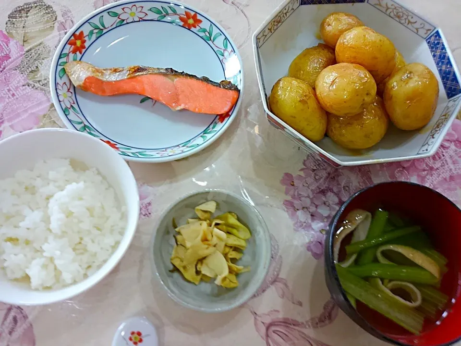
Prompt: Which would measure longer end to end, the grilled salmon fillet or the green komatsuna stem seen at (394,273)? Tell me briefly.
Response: my pick is the grilled salmon fillet

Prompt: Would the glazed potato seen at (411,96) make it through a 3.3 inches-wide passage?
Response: Yes

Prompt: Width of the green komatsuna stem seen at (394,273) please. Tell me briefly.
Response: I'd estimate 0.4 inches.

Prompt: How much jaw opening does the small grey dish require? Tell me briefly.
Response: Just about 3.7 inches.

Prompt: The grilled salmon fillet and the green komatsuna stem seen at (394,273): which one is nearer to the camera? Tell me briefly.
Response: The green komatsuna stem, I think.

